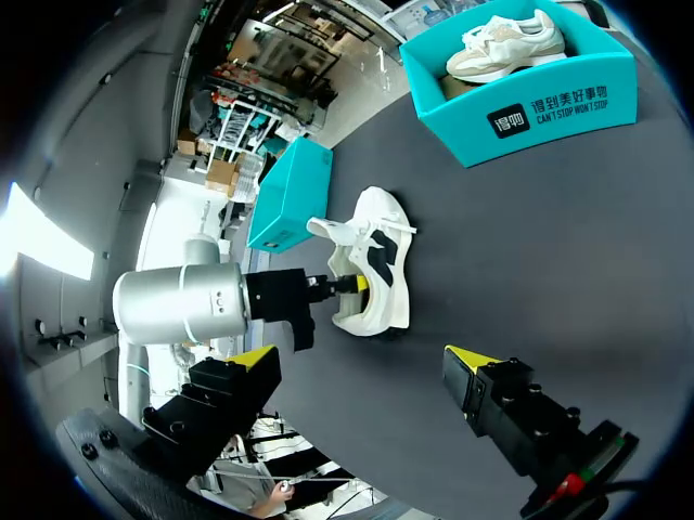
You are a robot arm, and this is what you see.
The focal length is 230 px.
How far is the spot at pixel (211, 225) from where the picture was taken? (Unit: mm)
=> Around 3706 mm.
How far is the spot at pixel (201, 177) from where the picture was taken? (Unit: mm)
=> Around 3697 mm.
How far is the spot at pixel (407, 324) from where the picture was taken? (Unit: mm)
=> Around 369 mm.
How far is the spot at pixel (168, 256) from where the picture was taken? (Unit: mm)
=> Around 3104 mm.
